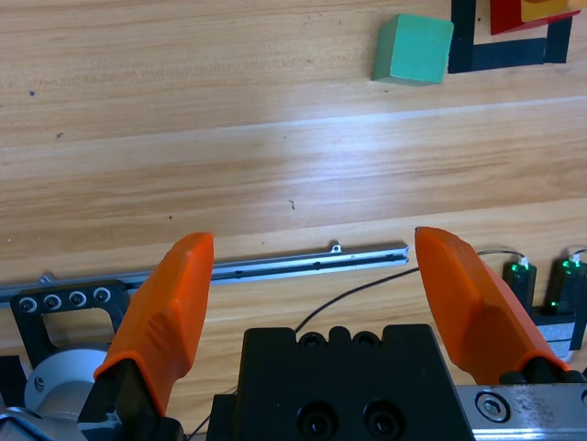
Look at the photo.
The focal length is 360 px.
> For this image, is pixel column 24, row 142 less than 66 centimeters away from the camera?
Yes
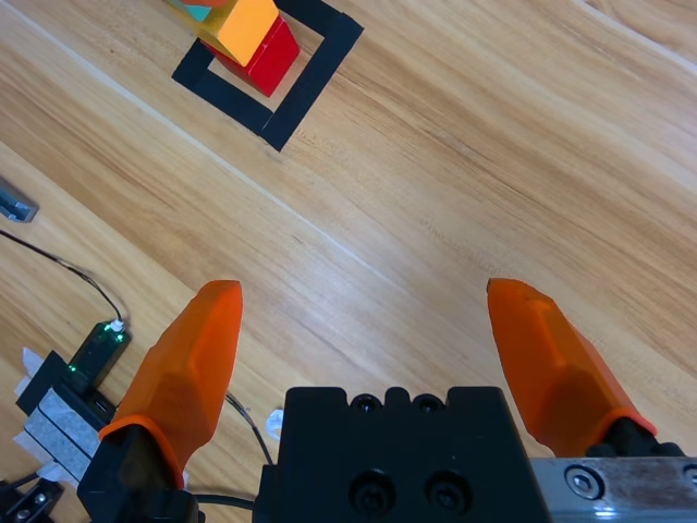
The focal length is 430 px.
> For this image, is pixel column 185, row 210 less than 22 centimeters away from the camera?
No
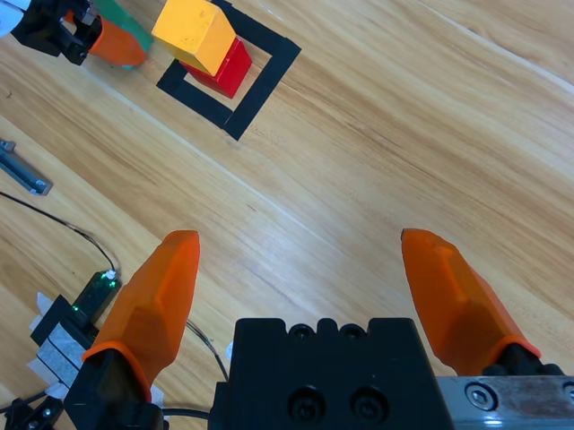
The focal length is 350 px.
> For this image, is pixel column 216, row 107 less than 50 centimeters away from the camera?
Yes
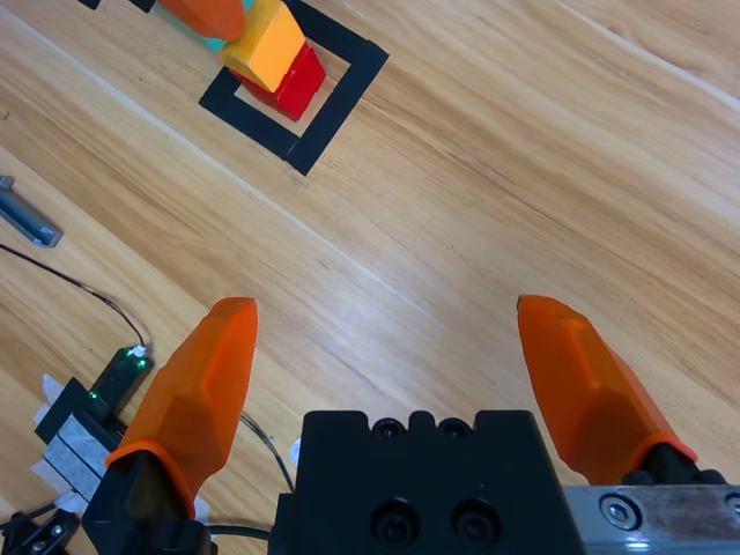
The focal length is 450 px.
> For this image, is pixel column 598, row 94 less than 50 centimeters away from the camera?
Yes
